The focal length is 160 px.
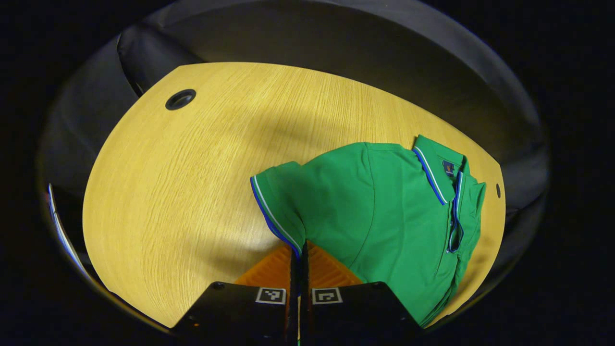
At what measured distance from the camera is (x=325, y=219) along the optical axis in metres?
0.14

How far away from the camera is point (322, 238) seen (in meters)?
0.14

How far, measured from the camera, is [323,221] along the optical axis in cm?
14.4

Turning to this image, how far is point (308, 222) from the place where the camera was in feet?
0.46
